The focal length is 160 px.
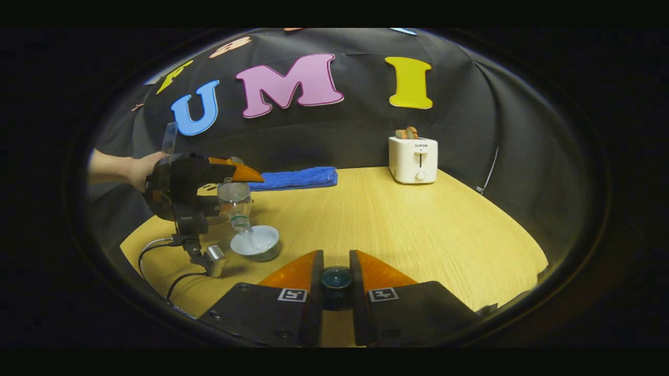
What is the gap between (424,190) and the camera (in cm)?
38.7

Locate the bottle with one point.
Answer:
[235,201]

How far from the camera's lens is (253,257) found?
199mm

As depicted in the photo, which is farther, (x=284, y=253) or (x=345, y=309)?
(x=284, y=253)

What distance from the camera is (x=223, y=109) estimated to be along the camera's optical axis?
0.40 metres

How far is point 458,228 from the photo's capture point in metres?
0.22

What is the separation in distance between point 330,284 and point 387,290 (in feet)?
0.15

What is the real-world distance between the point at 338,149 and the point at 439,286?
0.57 m

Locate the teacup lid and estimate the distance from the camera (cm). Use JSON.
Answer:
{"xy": [336, 279], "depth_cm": 10.3}

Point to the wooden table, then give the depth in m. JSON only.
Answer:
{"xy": [407, 224], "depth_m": 0.269}

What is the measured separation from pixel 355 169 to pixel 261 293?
587mm

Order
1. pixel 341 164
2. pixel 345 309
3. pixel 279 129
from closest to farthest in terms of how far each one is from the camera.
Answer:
pixel 345 309
pixel 279 129
pixel 341 164

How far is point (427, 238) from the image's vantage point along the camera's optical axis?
0.22 m

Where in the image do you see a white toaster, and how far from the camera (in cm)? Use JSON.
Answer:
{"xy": [413, 159], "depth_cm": 38.5}

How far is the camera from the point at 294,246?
0.25 metres

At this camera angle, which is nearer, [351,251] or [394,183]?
[351,251]

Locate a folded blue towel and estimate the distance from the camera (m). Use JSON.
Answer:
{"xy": [298, 177], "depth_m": 0.524}

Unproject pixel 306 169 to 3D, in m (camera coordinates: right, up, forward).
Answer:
(-0.112, 0.140, 0.610)

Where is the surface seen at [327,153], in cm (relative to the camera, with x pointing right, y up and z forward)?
(-2.8, 20.0, 57.6)

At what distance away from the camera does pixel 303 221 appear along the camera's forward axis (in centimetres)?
32.0

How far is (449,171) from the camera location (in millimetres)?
560

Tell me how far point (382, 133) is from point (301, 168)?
35.3 centimetres
